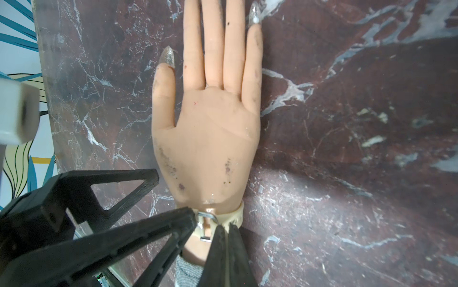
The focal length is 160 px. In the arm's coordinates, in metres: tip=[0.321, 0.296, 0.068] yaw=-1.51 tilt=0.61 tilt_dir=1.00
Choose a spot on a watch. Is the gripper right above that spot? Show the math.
Watch: at (235, 215)
Spot straight below the gripper: (257, 195)
Error right in the image ≈ -0.007 m
Error up in the image ≈ -0.005 m
Image right, in the arm's axes = (cos(yaw), sin(yaw)) = (cos(-1.51), sin(-1.51)) = (0.061, -0.998)
Image up, in the arm's axes = (-sin(yaw), cos(yaw)) = (0.998, 0.061)
Move = error right * image right + error up * image up = -0.007 * (0.061, -0.998) + (-0.005) * (0.998, 0.061) = (-0.005, 0.007) m
Target = tip + move = (0.321, 0.296) + (-0.005, 0.007) = (0.316, 0.303) m
Distance to move = sqrt((-0.005)^2 + 0.007^2) = 0.009 m
Lined up (within 0.02 m)? 0.009 < 0.02, so yes
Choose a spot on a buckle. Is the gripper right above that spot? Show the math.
Buckle: at (207, 216)
Spot straight below the gripper: (257, 195)
Error right in the image ≈ -0.022 m
Error up in the image ≈ -0.003 m
Image right, in the arm's axes = (cos(yaw), sin(yaw)) = (cos(-1.51), sin(-1.51)) = (0.061, -0.998)
Image up, in the arm's axes = (-sin(yaw), cos(yaw)) = (0.998, 0.061)
Move = error right * image right + error up * image up = -0.022 * (0.061, -0.998) + (-0.003) * (0.998, 0.061) = (-0.004, 0.022) m
Target = tip + move = (0.321, 0.296) + (-0.004, 0.022) = (0.317, 0.318) m
Distance to move = sqrt((-0.004)^2 + 0.022^2) = 0.022 m
Lined up (within 0.02 m)? 0.022 >= 0.02, so no
